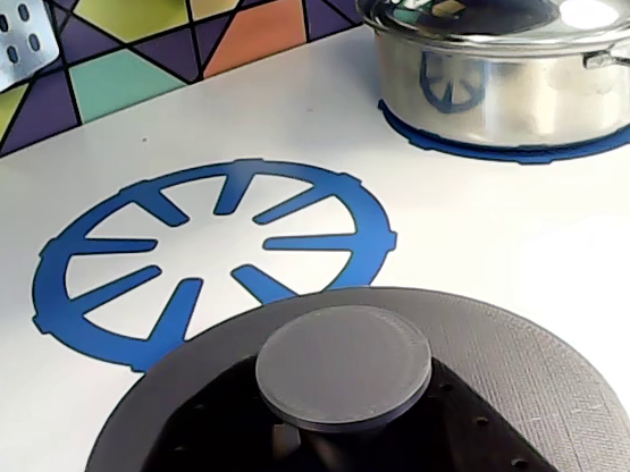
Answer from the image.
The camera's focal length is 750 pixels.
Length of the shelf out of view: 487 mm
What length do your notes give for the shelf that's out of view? 487 mm
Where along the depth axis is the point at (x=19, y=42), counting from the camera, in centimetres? 24.8 cm
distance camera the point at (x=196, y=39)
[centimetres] 30.2 cm
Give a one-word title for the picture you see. Stovetop
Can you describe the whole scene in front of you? A white surface has blue ring shapes with inward-pointing spokes, like burner grates on a toy stove. A shiny metal pot with a lid sits on one of them, and a backdrop of colorful angular tiles runs behind. A dark gray round part with a raised disc fills the bottom of the view.
